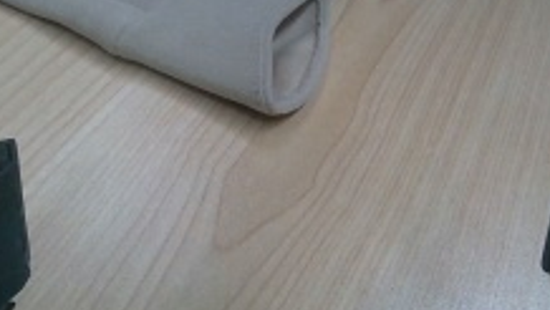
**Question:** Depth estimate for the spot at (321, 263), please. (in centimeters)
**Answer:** approx. 13.9 cm

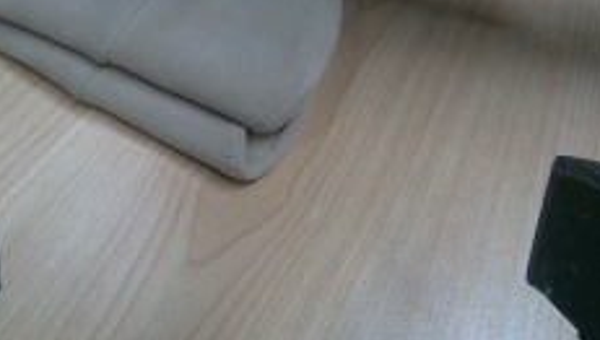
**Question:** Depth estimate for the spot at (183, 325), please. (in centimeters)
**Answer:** approx. 12.9 cm

